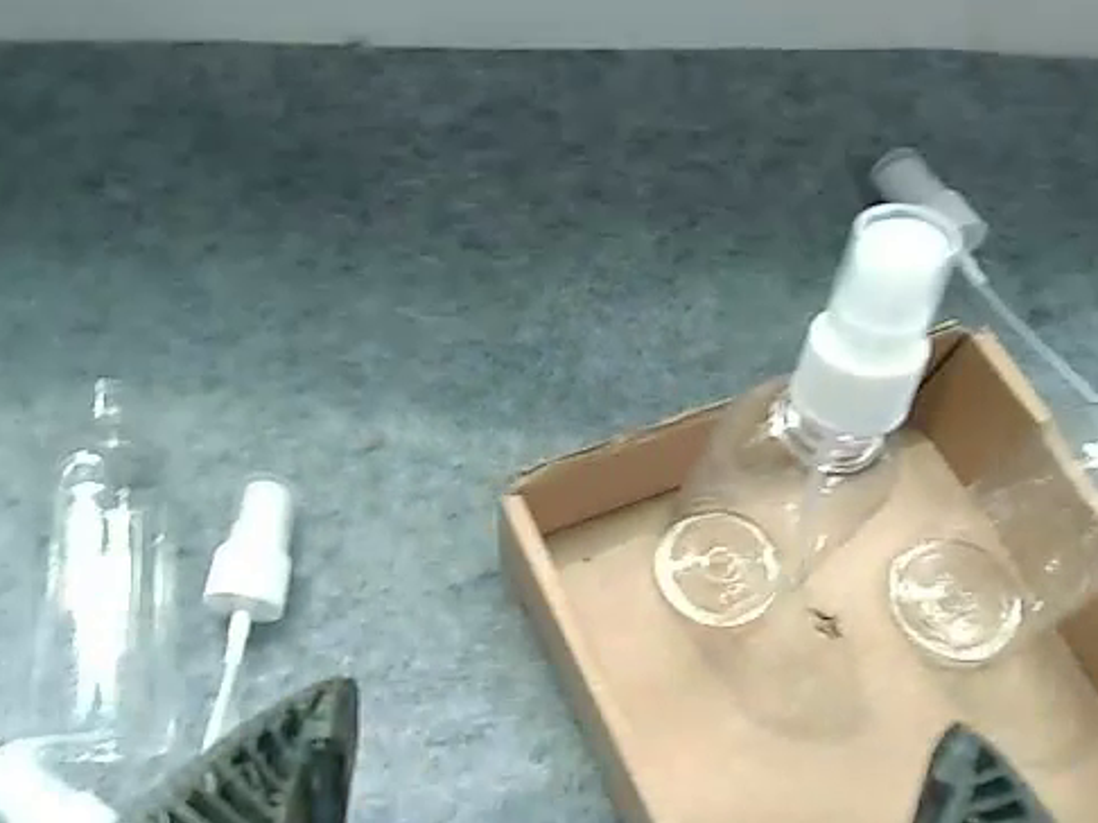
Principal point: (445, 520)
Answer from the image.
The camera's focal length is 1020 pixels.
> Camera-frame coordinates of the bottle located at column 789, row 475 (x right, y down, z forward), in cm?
[7.8, -1.0, 23.2]
